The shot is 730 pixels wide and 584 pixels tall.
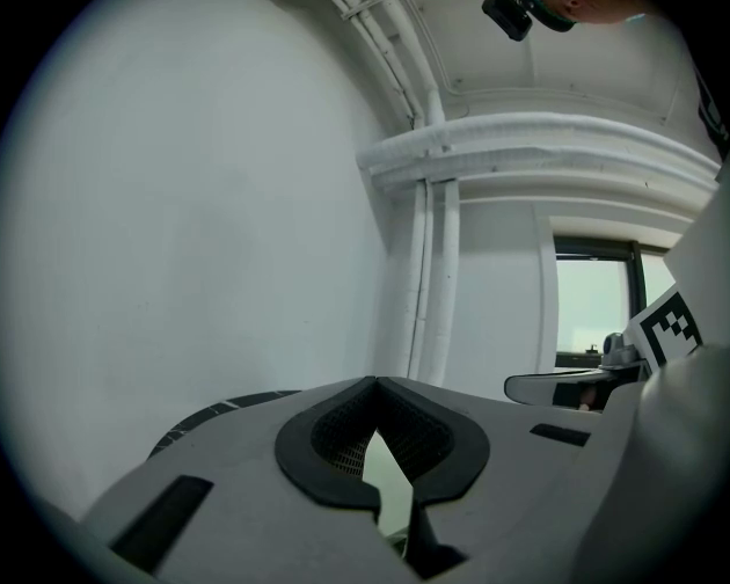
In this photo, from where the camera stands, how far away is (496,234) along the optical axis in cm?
86.1

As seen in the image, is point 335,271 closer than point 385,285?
Yes

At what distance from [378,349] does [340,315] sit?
44.6 cm

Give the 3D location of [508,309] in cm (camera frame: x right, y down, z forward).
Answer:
(77.5, 9.8, 78.7)

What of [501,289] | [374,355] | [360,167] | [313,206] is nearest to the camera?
[313,206]

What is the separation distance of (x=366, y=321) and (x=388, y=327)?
17.0 cm

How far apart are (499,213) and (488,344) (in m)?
0.787

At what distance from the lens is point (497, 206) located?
865mm

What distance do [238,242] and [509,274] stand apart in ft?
4.065

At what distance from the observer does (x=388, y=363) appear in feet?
3.599

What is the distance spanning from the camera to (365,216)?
3.240 feet

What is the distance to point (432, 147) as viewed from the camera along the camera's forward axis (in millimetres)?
691

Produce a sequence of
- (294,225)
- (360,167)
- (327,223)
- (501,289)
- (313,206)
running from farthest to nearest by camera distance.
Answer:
1. (360,167)
2. (501,289)
3. (327,223)
4. (313,206)
5. (294,225)

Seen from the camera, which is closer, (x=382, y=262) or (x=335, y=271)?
(x=335, y=271)

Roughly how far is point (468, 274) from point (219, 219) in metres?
1.163

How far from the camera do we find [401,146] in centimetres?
73.7

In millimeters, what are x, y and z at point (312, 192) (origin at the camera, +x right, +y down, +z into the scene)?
(-224, -418, 667)

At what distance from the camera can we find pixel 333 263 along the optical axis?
31.78 inches

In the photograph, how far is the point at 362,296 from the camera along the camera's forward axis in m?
1.015

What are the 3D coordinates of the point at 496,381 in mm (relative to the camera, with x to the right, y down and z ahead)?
(714, 492, 755)

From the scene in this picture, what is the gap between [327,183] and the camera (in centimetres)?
72.5

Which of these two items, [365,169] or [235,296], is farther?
[365,169]

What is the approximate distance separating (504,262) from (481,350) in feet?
1.689
